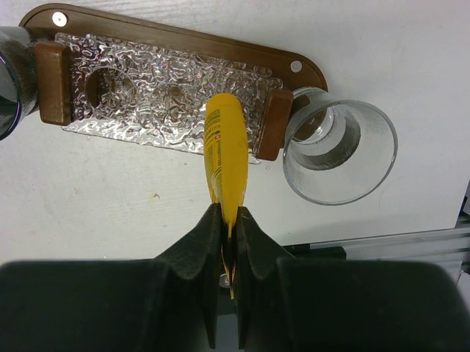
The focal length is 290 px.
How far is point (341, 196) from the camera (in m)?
0.23
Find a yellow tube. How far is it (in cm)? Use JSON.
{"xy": [225, 147], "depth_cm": 17.6}
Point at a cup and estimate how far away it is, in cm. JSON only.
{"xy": [382, 158], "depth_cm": 21.8}
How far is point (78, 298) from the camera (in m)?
0.03
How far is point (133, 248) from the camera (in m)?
0.42
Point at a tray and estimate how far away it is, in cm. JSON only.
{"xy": [183, 38], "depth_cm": 27.1}
